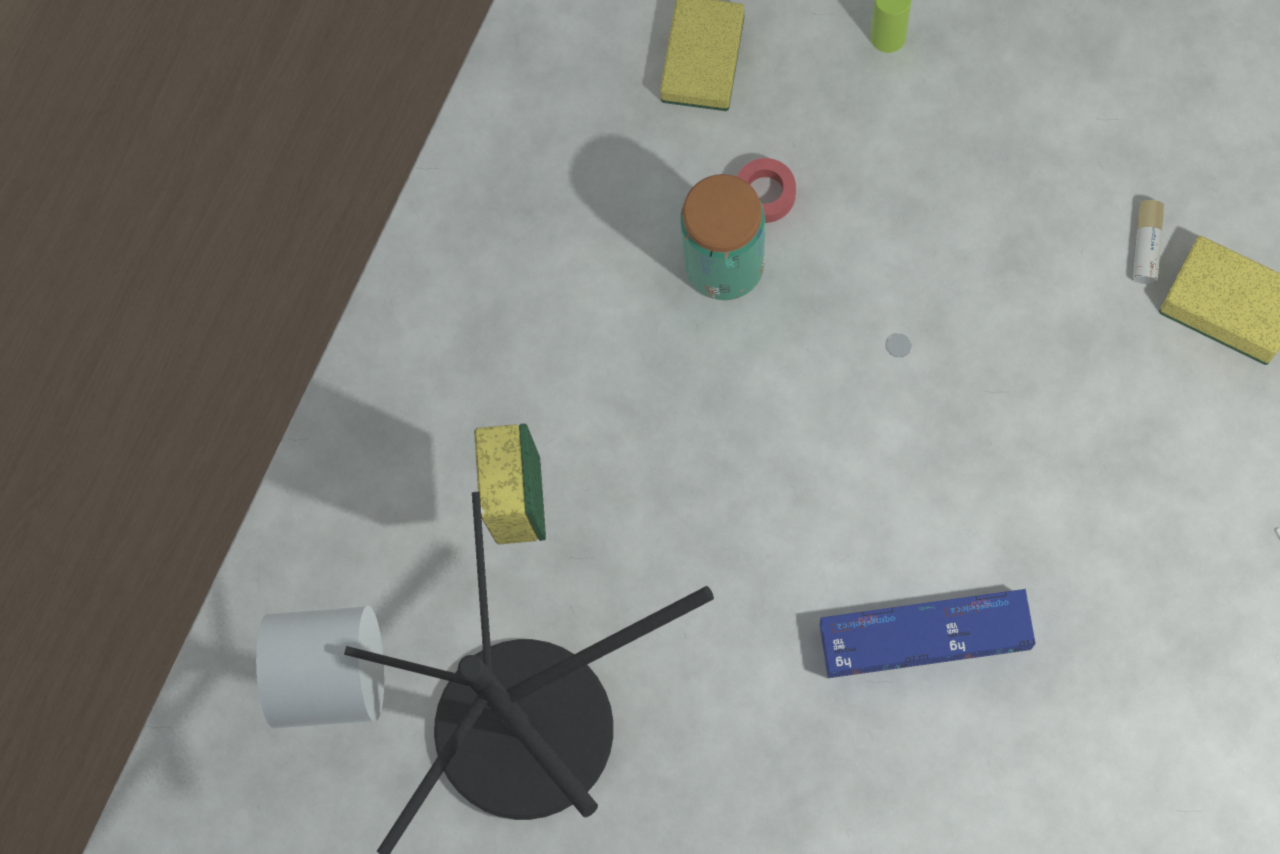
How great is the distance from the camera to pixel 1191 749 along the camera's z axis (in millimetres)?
1800

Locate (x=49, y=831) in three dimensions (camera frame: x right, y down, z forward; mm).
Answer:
(-680, 466, 2536)

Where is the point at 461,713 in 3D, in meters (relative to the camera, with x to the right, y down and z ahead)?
(-0.148, 0.237, 1.825)

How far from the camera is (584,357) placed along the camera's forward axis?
191.2 cm

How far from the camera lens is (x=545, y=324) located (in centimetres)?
192.2

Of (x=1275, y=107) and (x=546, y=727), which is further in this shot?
(x=1275, y=107)

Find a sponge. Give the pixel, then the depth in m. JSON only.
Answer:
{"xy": [702, 54], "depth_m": 1.950}

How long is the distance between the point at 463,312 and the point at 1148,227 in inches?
23.50

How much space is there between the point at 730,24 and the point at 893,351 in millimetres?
329

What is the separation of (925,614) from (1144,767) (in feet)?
0.713

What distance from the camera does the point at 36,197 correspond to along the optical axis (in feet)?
8.976

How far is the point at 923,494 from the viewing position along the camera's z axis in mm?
1865

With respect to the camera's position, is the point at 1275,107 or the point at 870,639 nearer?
the point at 870,639

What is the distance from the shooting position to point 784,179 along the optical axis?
6.310 feet

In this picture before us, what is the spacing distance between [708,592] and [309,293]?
1220 millimetres

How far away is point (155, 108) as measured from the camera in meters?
2.758

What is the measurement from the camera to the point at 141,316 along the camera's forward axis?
8.822ft
